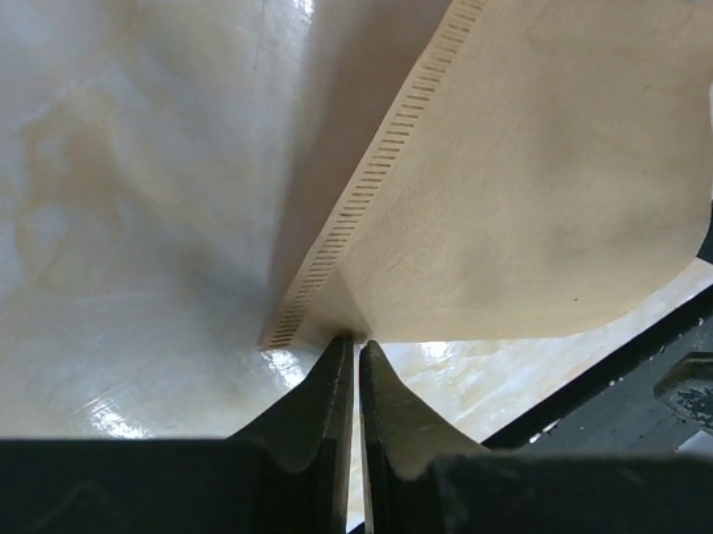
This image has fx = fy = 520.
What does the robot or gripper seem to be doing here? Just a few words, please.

Picking up a paper filter

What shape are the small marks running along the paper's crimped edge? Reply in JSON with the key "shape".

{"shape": "short parallel lines"}

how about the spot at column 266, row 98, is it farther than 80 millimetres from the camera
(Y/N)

Y

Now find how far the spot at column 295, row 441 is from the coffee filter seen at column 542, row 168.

Roughly 89 millimetres

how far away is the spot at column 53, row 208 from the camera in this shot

Roughly 97 millimetres

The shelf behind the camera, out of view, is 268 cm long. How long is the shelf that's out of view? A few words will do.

268 cm long

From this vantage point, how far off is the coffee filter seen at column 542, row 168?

Roughly 127 millimetres

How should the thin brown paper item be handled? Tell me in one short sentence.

Pinch it gently by the edge so it doesn't crease or tear.

